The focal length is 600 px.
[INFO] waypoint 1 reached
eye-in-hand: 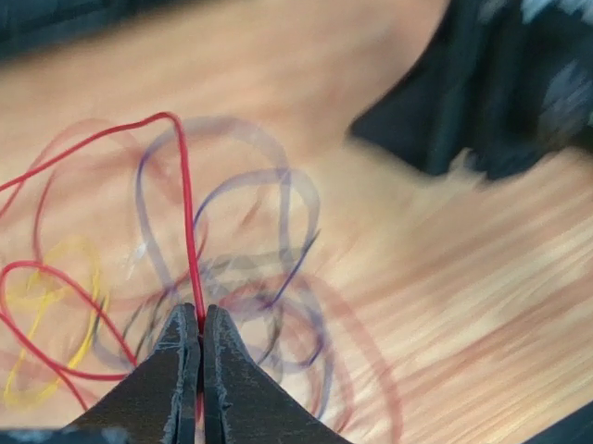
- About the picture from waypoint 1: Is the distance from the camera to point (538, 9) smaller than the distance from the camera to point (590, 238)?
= yes
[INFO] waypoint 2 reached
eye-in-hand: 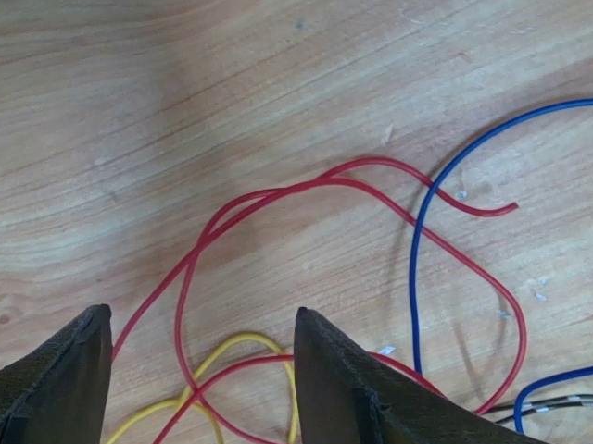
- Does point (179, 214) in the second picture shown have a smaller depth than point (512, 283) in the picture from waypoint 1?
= yes
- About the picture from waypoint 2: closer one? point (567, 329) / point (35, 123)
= point (35, 123)
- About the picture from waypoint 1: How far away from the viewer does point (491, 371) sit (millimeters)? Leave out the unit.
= 409
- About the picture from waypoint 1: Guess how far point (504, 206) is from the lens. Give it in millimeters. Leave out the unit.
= 445
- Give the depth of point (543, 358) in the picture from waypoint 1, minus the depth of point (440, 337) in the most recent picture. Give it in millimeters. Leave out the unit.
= 230
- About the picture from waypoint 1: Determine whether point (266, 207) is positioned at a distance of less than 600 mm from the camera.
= yes
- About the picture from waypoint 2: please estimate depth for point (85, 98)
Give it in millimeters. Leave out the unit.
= 163
